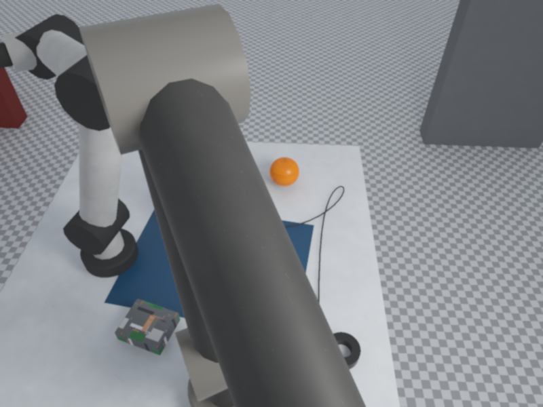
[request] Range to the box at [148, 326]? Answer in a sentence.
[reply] The image puts the box at [148, 326] at a depth of 76.9 centimeters.
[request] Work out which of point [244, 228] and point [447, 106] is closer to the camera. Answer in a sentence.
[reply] Comparing point [244, 228] with point [447, 106], the nearer to the camera is point [244, 228].
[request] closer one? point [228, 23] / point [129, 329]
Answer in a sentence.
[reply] Checking point [228, 23] against point [129, 329], the one with less depth is point [228, 23].
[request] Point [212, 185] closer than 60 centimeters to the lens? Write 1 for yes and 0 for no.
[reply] 1
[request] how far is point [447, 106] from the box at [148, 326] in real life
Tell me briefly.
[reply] Straight-line distance, the box at [148, 326] to point [447, 106]: 195.5 centimeters.
